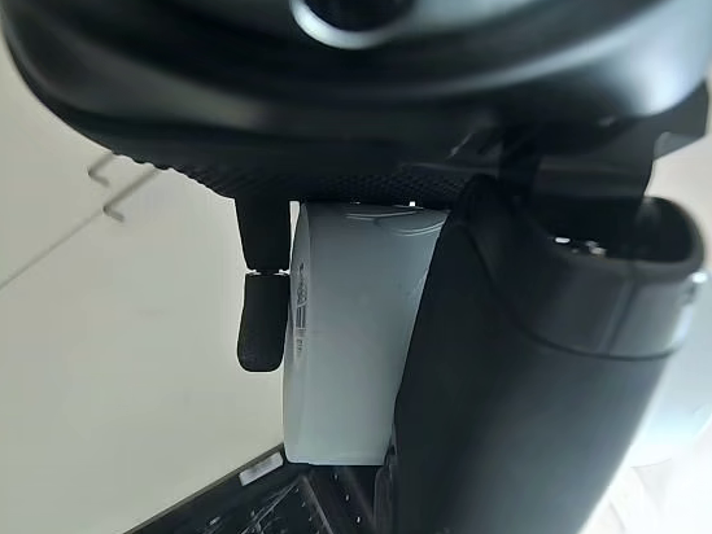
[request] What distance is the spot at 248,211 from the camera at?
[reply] 12.4 cm
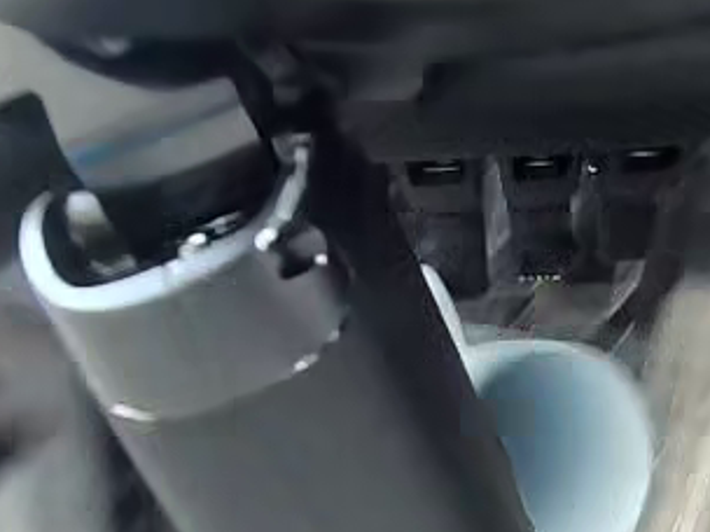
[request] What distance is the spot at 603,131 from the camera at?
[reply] 7.7 cm
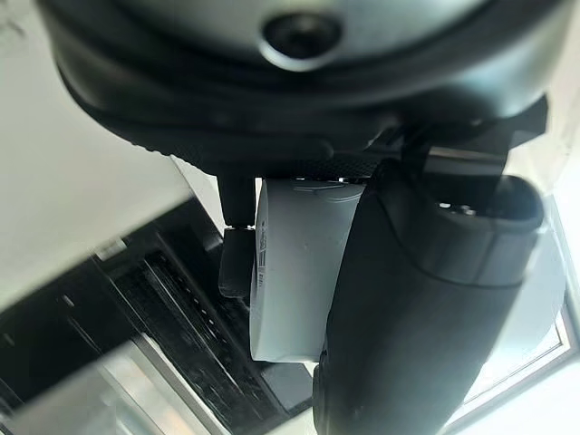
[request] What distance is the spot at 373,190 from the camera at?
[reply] 6.3 cm
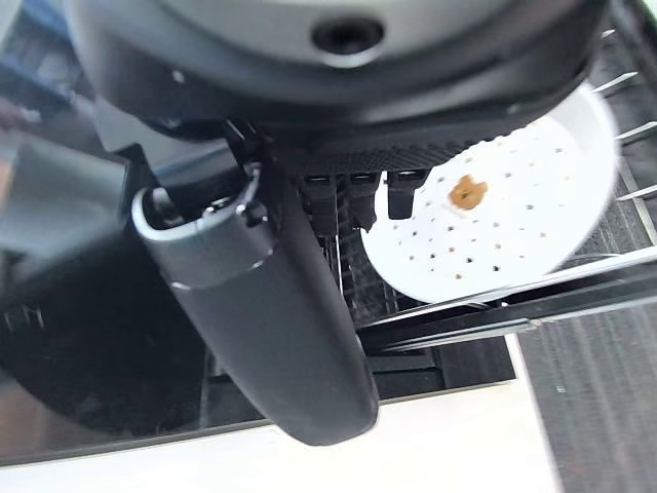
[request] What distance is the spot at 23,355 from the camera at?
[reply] 12.5 cm
